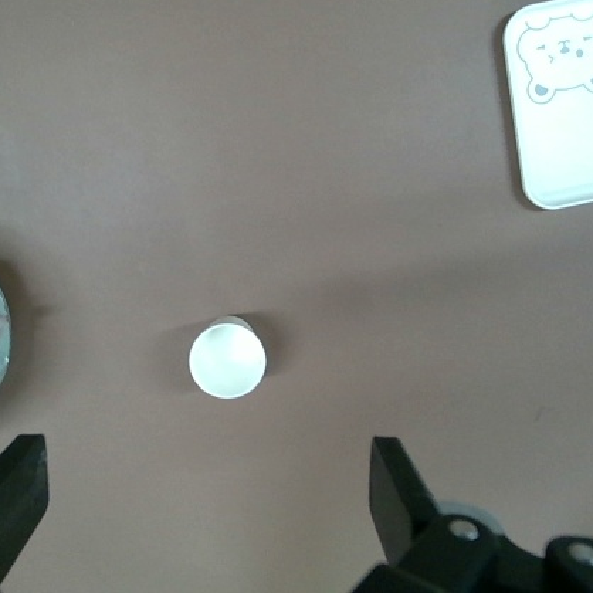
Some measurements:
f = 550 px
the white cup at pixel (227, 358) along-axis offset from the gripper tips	38.3 cm
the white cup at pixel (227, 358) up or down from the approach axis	down
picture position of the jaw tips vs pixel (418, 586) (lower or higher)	higher
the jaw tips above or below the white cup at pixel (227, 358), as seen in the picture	below
